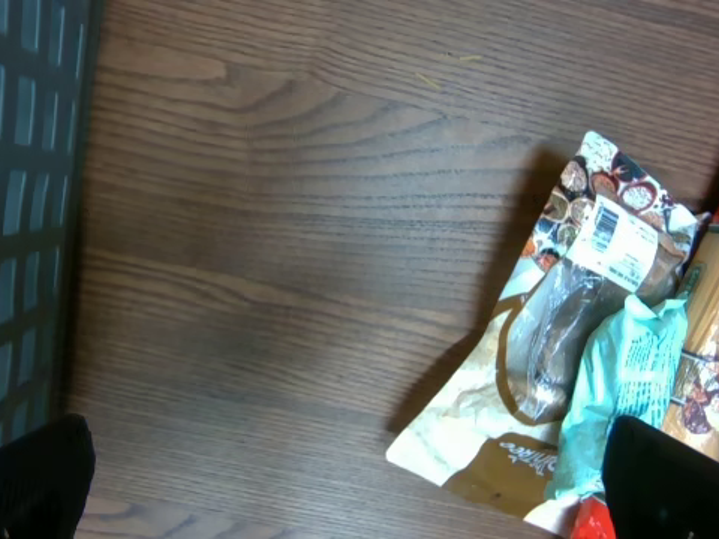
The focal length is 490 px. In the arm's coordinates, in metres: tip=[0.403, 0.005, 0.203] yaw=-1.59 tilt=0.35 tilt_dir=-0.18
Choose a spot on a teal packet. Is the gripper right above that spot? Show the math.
Teal packet: pixel (634, 345)
Spot straight below the gripper: (320, 288)
Gap right in the image ~ 0.169 m
Gap up in the image ~ -0.023 m
Image right, in the arm's axes = (cos(yaw), sin(yaw)) = (cos(-1.59), sin(-1.59)) = (-0.019, -1.000)
Image up, in the arm's axes = (-sin(yaw), cos(yaw)) = (1.000, -0.019)
Move = gap right * image right + gap up * image up = 0.169 * (-0.019, -1.000) + (-0.023) * (1.000, -0.019) = (-0.026, -0.169) m
New position = tip + move = (0.403, 0.005) + (-0.026, -0.169) = (0.377, -0.164) m
Distance to move = sqrt((-0.026)**2 + (-0.169)**2) = 0.171 m
Lined up (within 0.02 m)? 0.171 >= 0.02, so no
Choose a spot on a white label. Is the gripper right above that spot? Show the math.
White label: pixel (614, 246)
Spot straight below the gripper: (320, 288)
Gap right in the image ~ 0.162 m
Gap up in the image ~ 0.031 m
Image right, in the arm's axes = (cos(yaw), sin(yaw)) = (cos(-1.59), sin(-1.59)) = (-0.019, -1.000)
Image up, in the arm's axes = (-sin(yaw), cos(yaw)) = (1.000, -0.019)
Move = gap right * image right + gap up * image up = 0.162 * (-0.019, -1.000) + 0.031 * (1.000, -0.019) = (0.028, -0.163) m
New position = tip + move = (0.403, 0.005) + (0.028, -0.163) = (0.431, -0.158) m
Distance to move = sqrt(0.028**2 + (-0.163)**2) = 0.165 m
Lined up (within 0.02 m)? 0.165 >= 0.02, so no
